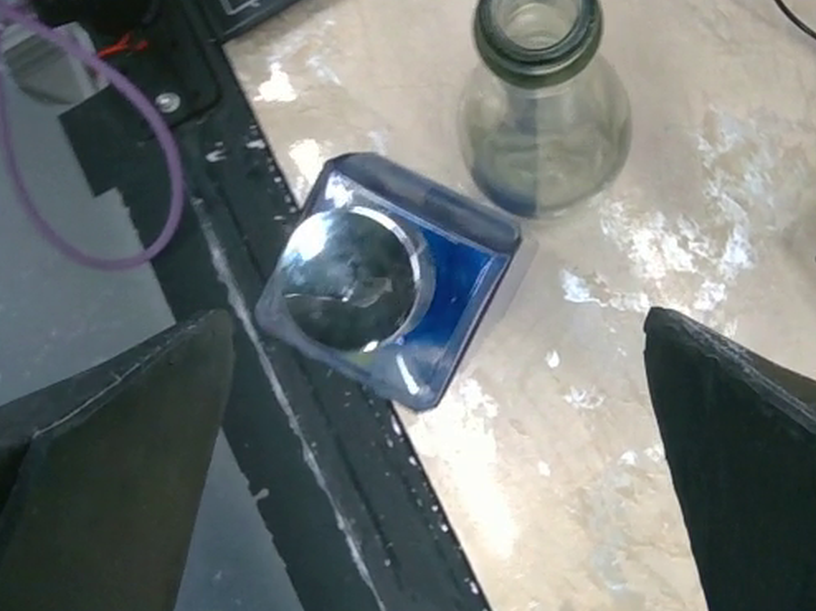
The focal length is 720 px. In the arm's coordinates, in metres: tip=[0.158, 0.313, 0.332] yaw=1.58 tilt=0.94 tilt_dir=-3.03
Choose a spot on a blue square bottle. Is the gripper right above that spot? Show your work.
Blue square bottle: at (389, 276)
Spot straight below the gripper: (459, 352)
Offset right in the picture ~ -0.013 m
Offset up in the picture ~ 0.020 m
Picture right, in the arm's axes = (cos(yaw), sin(yaw)) = (cos(1.58), sin(1.58)) = (-0.009, 1.000)
Picture up, in the arm's axes = (-sin(yaw), cos(yaw)) = (-1.000, -0.009)
Move = offset right * picture right + offset up * picture up = -0.013 * (-0.009, 1.000) + 0.020 * (-1.000, -0.009) = (-0.020, -0.013) m
Goal = tip + move = (0.158, 0.313) + (-0.020, -0.013) = (0.138, 0.300) m
Distance to move = sqrt((-0.020)**2 + (-0.013)**2) = 0.024 m
Lined up (within 0.02 m)? 0.024 >= 0.02, so no
